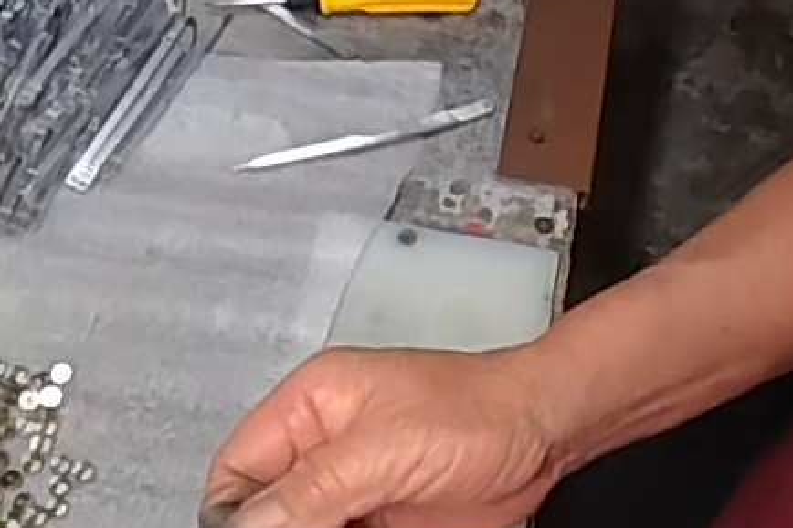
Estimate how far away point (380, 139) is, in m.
0.446
